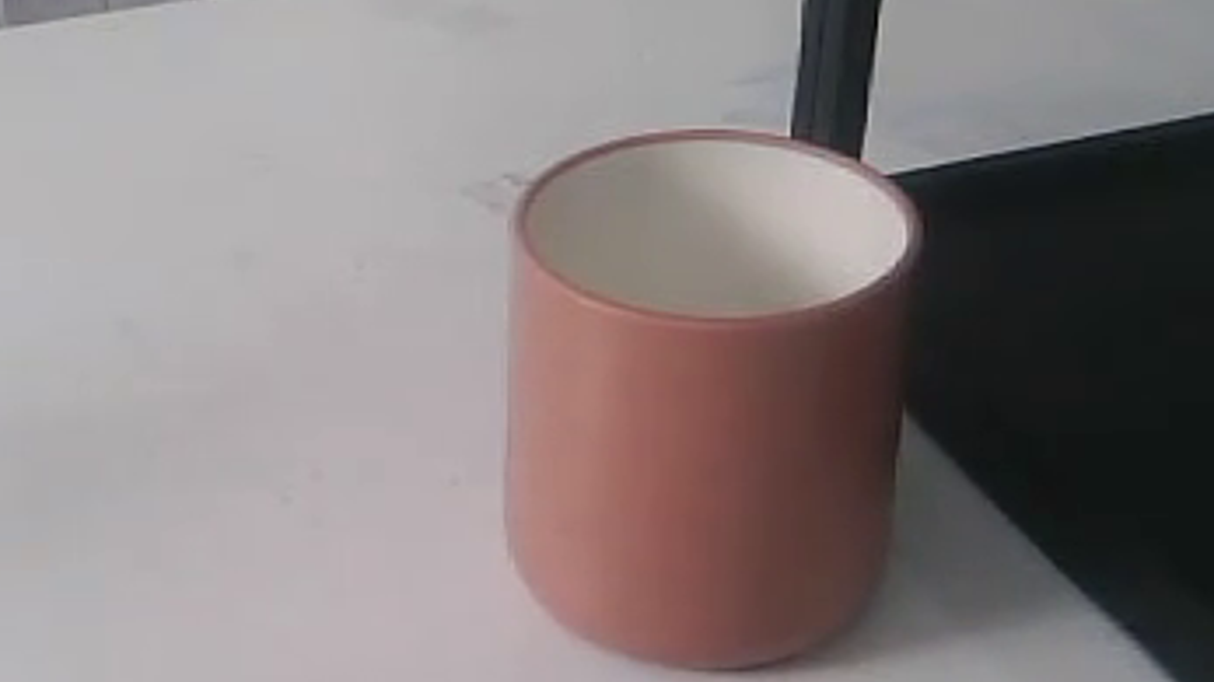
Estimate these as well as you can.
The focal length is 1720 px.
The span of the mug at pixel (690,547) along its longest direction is 5in.
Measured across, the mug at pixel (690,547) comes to 3in.
